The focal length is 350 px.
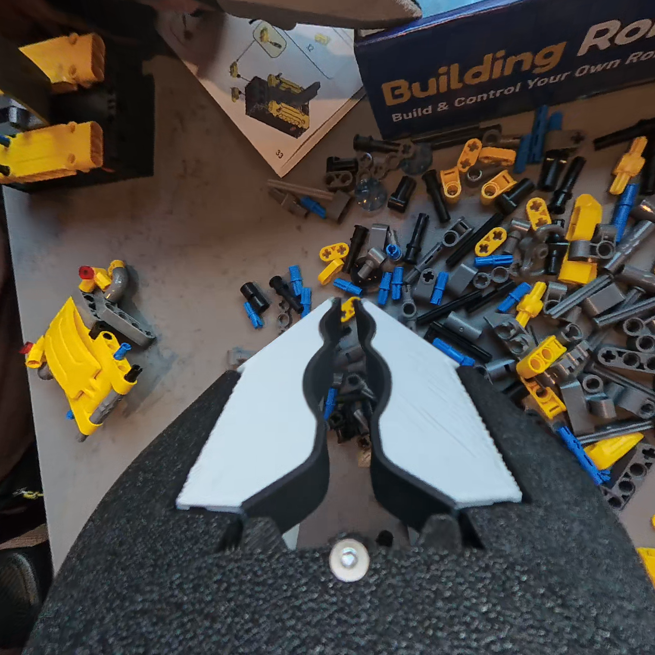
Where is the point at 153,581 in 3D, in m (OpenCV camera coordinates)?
(-0.026, 0.039, 0.053)

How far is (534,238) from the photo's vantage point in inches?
5.47

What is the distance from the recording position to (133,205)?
227 mm

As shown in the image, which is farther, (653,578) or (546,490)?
(653,578)

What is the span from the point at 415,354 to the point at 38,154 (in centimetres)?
23.4

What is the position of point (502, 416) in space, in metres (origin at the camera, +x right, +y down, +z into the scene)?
(0.042, 0.021, 0.078)

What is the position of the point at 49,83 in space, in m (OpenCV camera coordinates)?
(-0.144, -0.127, 0.200)

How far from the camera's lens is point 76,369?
0.192 m

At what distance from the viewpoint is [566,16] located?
0.347ft

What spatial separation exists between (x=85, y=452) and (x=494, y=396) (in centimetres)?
25.2

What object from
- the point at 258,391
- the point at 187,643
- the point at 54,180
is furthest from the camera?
the point at 54,180

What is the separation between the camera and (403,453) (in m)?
0.070

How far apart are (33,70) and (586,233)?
0.274 m

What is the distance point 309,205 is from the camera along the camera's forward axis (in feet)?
0.598

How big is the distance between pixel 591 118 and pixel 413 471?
172mm

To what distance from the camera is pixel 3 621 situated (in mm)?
252

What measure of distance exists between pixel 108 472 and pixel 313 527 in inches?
5.40

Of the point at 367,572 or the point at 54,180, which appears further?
the point at 54,180

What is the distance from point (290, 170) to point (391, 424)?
159 millimetres

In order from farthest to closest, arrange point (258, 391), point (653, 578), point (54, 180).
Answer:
point (54, 180) > point (653, 578) > point (258, 391)

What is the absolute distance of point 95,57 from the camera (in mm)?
199

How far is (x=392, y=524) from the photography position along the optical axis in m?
0.165
